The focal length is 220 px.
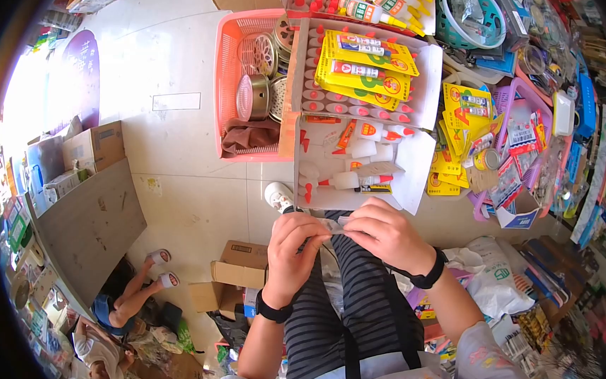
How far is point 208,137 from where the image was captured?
0.921 m

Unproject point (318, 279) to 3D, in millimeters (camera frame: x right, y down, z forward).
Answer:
(42, 275, 628)

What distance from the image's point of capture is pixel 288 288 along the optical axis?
266 millimetres

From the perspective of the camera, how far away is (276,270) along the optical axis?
0.850 feet

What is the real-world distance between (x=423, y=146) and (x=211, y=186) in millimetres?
958

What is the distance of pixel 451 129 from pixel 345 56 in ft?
0.863

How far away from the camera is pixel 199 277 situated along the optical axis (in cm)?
130.4

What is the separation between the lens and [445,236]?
1.226m

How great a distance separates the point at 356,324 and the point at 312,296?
15.4 centimetres

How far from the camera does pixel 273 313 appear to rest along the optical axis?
0.274 m

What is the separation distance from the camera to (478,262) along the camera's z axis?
1.008m

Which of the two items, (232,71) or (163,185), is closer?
(232,71)

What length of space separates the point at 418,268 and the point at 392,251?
2.21 inches

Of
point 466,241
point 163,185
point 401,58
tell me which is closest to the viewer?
point 401,58

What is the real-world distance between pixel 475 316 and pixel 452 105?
40.8 centimetres

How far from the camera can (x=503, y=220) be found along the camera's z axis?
425 millimetres

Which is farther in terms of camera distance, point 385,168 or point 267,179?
point 267,179

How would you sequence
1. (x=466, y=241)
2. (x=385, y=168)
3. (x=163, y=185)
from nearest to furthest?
(x=385, y=168) < (x=163, y=185) < (x=466, y=241)

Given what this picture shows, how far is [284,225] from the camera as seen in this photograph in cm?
27.3

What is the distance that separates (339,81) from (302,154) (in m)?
0.216

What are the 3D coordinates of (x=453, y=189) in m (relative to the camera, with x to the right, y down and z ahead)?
(0.362, -0.001, 0.437)

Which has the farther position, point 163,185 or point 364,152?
point 163,185

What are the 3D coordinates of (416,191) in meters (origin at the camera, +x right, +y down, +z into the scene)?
(0.237, 0.003, 0.413)
